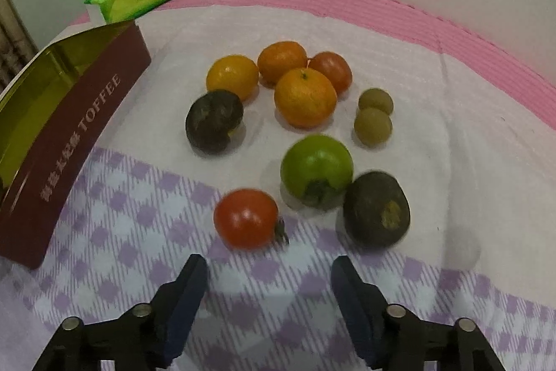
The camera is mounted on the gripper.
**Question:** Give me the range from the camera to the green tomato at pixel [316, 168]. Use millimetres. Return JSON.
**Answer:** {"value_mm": 120}

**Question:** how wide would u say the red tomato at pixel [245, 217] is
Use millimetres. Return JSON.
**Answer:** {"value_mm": 30}

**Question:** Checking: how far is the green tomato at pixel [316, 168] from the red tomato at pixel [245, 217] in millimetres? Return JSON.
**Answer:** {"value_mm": 40}

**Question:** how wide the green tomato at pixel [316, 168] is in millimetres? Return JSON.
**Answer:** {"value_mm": 35}

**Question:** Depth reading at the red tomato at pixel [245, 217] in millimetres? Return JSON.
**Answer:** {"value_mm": 116}

